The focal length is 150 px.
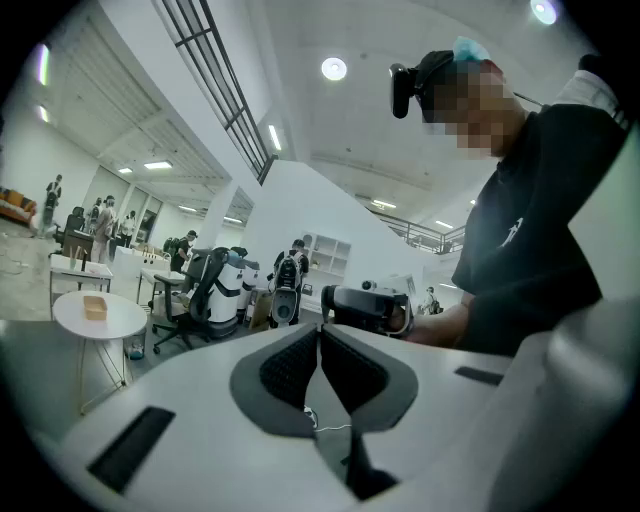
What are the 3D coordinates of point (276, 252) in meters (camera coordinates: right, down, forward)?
(-0.811, -0.005, 2.828)

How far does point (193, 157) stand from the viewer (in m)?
2.110

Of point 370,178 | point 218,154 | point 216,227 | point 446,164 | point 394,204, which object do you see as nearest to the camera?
point 218,154

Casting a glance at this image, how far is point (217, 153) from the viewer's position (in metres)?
1.740

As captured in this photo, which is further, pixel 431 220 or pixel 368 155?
pixel 431 220

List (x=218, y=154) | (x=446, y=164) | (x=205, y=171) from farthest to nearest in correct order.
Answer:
(x=446, y=164)
(x=205, y=171)
(x=218, y=154)

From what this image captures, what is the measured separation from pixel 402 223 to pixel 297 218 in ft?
12.979

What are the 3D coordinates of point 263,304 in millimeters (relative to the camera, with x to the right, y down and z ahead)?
(-922, 865, 2362)

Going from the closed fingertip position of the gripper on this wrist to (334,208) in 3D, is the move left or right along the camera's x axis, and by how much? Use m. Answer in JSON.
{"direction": "right", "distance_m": 0.311}

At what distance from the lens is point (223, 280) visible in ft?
5.195

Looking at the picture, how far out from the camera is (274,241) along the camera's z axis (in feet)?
9.457

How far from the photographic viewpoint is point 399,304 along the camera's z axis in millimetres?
188

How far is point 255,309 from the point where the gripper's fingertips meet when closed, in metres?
2.383

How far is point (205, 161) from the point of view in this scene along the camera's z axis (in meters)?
2.222

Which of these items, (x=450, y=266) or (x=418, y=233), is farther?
(x=418, y=233)

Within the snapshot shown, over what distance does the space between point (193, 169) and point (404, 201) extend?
25.588 ft

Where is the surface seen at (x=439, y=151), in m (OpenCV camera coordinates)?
(3.657, -3.078, 3.339)

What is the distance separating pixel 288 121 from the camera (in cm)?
331.7

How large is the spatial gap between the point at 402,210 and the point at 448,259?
4021 millimetres

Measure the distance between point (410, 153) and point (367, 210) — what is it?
3172 millimetres

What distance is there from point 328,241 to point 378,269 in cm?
109.7

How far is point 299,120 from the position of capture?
12.362 ft

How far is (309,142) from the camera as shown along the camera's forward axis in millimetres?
4847

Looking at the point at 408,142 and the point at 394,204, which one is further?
the point at 394,204

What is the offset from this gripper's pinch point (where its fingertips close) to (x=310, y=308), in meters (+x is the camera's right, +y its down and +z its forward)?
(-0.151, 0.899, 2.370)

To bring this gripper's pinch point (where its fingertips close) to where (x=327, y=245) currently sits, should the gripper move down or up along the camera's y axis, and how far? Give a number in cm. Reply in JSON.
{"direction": "up", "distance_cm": 19.0}

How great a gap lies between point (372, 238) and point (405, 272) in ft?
3.177
